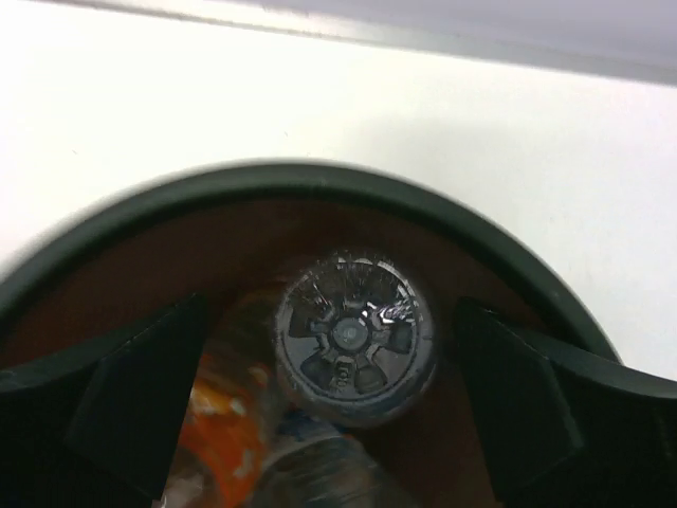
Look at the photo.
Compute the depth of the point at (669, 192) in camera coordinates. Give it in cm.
It's 36.7 centimetres away.

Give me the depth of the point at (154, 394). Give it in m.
0.109 metres, roughly.

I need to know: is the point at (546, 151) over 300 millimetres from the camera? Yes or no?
yes

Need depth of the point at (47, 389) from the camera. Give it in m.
It's about 0.069 metres away.

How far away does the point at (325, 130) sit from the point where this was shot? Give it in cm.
Roughly 35.6 centimetres.

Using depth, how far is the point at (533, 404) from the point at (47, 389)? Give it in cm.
approx 9.4 centimetres

